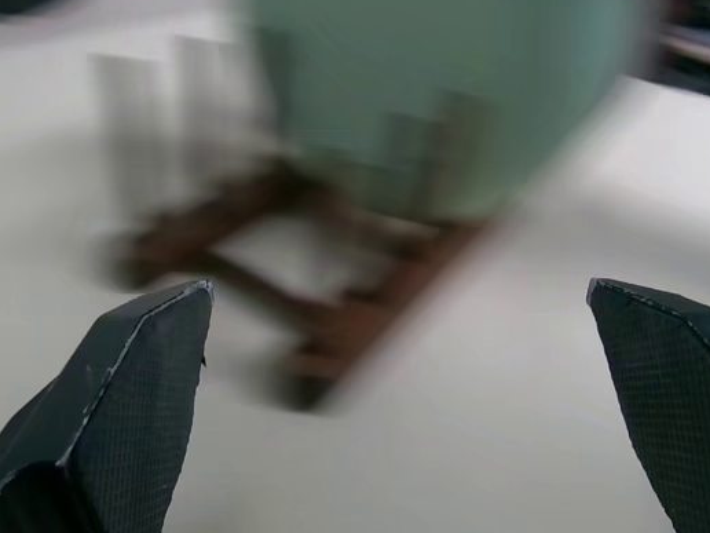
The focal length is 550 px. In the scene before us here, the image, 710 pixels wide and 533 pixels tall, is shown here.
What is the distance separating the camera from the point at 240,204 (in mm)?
265

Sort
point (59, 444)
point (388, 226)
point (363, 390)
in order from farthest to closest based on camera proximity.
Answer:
point (388, 226) > point (363, 390) > point (59, 444)

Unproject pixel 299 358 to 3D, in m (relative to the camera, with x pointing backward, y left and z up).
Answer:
(-0.188, 0.019, -0.032)

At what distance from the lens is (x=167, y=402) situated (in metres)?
0.080

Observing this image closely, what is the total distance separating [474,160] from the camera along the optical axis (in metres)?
0.224

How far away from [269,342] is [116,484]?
0.501 ft

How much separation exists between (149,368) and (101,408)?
12mm

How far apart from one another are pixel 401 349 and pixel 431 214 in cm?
6.3

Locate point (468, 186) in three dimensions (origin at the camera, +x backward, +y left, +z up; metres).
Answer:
(-0.234, -0.049, 0.034)

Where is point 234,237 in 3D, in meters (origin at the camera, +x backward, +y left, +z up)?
(-0.264, 0.058, 0.014)

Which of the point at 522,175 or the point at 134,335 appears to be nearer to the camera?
the point at 134,335

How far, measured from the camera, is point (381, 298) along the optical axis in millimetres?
218

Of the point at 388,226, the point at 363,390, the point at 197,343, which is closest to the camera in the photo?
the point at 197,343

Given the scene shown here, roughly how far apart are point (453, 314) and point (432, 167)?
0.217ft

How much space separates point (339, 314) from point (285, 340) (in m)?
0.027

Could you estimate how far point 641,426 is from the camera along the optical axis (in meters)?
0.086

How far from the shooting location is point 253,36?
24.2 centimetres

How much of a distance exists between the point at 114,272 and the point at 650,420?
207 mm

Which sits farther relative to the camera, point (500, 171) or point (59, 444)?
point (500, 171)

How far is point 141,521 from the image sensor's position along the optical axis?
70mm

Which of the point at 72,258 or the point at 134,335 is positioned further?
the point at 72,258

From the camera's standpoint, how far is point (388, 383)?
20.8 cm

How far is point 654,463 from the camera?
8.3 cm
